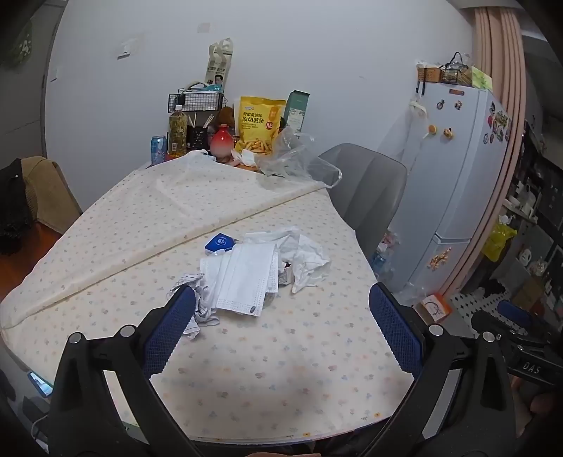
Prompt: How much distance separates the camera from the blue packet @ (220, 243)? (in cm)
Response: 36.7 centimetres

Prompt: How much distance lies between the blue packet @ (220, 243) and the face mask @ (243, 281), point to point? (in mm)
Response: 136 millimetres

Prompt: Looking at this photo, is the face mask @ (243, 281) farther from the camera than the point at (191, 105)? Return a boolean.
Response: False

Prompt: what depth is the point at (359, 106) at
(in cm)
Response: 106.7 centimetres

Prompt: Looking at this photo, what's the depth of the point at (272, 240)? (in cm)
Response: 29.6 centimetres

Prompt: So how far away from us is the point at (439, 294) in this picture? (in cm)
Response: 124.9 centimetres

